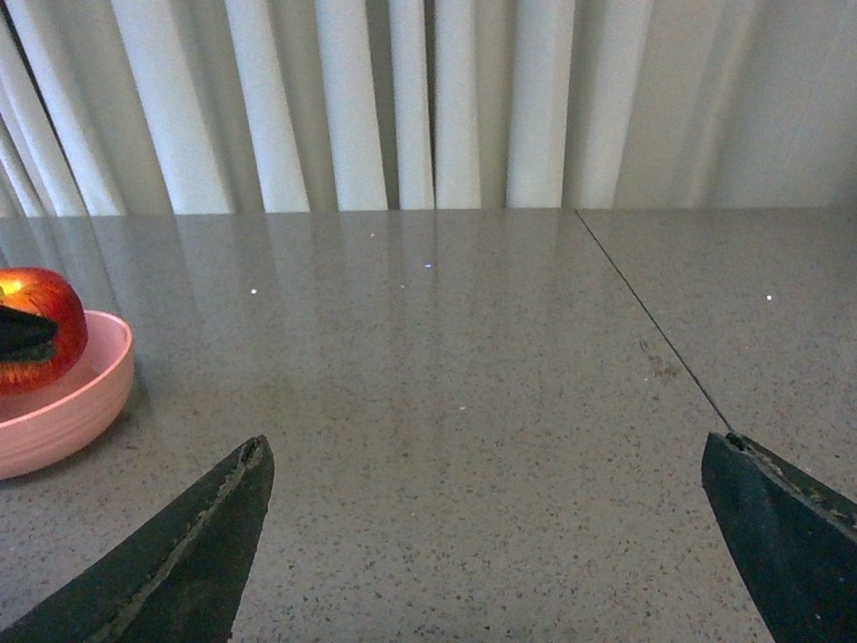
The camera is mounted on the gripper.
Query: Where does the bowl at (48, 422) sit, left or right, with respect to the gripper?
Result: Left.
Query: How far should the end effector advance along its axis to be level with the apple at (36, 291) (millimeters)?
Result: Approximately 194 millimeters.
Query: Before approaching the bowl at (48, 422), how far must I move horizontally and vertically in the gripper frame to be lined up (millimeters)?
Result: Left 204 millimeters, then down 108 millimeters.
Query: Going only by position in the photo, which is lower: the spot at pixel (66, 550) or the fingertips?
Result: The spot at pixel (66, 550).
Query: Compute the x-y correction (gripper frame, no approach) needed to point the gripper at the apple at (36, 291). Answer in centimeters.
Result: Left 23.1 centimeters, then down 6.2 centimeters.
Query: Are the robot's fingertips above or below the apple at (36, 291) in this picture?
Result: Below.
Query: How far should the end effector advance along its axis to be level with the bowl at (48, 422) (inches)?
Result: Approximately 5.3 inches.
